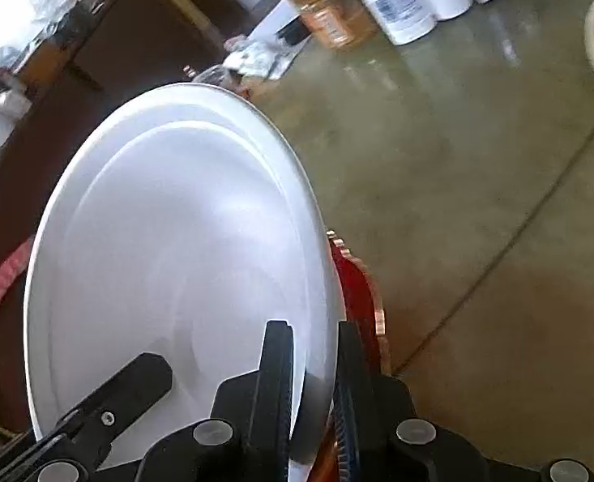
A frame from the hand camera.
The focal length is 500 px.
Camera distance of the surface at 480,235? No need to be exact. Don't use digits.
Twenty-nine centimetres
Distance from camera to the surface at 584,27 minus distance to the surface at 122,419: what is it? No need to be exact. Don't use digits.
Fourteen centimetres
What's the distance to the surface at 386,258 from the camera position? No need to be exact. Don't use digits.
Thirty-three centimetres
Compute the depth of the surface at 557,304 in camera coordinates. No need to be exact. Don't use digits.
Twenty-four centimetres
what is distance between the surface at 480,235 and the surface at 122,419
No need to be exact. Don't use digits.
Twenty-three centimetres
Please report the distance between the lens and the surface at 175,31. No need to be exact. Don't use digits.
One hundred forty-five centimetres
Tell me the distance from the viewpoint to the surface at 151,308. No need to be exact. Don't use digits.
Twenty centimetres
